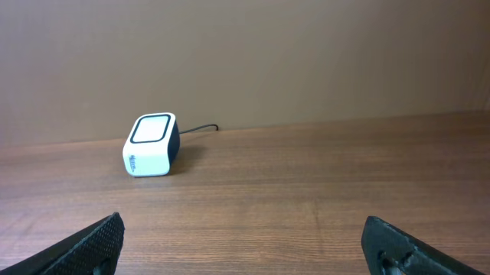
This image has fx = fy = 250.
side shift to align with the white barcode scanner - Left: 17.3 cm.
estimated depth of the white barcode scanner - 46.6 cm.
